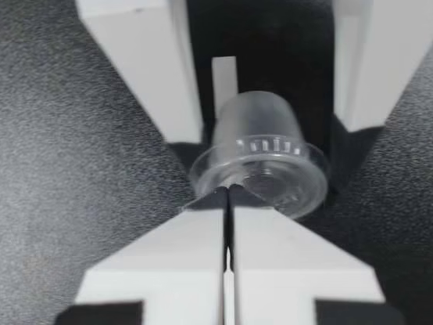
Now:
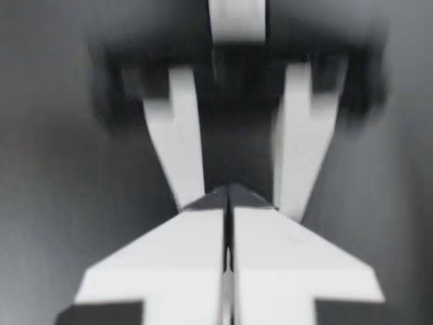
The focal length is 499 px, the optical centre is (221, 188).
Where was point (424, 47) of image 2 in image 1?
out of view
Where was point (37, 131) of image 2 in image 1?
out of view
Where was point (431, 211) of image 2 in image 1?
out of view
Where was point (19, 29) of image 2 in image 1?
out of view
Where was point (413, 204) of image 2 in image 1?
out of view
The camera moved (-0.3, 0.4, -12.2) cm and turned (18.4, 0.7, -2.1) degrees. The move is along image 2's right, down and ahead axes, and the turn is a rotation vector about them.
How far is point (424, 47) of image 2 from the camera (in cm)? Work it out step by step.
Match in image 1: out of view, so can't triangulate
Depth by eye ≈ 37.7 cm
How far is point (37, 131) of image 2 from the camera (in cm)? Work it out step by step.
Match in image 1: out of view, so can't triangulate
Depth by eye ≈ 35.7 cm
